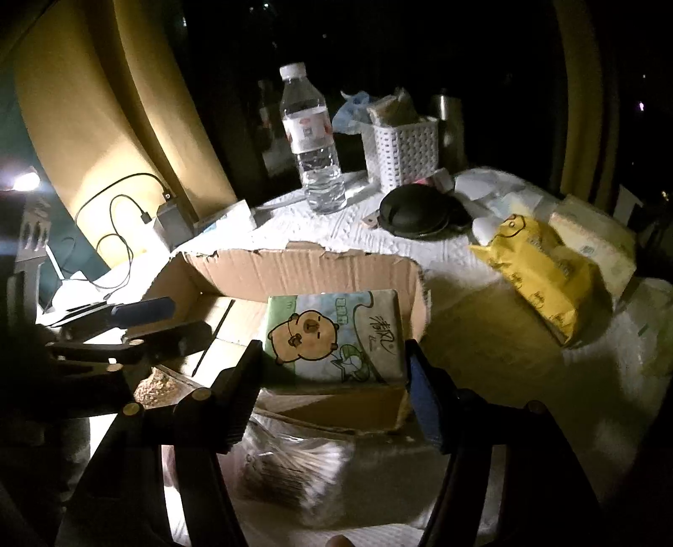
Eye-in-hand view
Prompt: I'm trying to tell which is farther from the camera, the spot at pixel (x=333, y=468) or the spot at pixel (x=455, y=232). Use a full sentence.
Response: Checking the spot at pixel (x=333, y=468) against the spot at pixel (x=455, y=232), the farther from the camera turns out to be the spot at pixel (x=455, y=232).

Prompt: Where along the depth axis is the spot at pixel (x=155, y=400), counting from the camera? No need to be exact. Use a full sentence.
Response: From the viewpoint of this photo, the spot at pixel (x=155, y=400) is 7in away.

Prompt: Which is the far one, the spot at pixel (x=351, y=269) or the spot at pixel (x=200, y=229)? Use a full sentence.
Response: Of the spot at pixel (x=351, y=269) and the spot at pixel (x=200, y=229), the one sitting further away is the spot at pixel (x=200, y=229).

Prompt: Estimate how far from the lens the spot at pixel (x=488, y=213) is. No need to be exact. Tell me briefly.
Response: The depth at the spot at pixel (x=488, y=213) is 12in.

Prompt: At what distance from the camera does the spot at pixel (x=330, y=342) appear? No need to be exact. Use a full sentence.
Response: Measured from the camera, the spot at pixel (x=330, y=342) is 4in away.

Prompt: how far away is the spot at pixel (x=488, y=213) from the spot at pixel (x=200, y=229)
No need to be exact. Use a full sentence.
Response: The 3D distance between the spot at pixel (x=200, y=229) and the spot at pixel (x=488, y=213) comes to 17in.

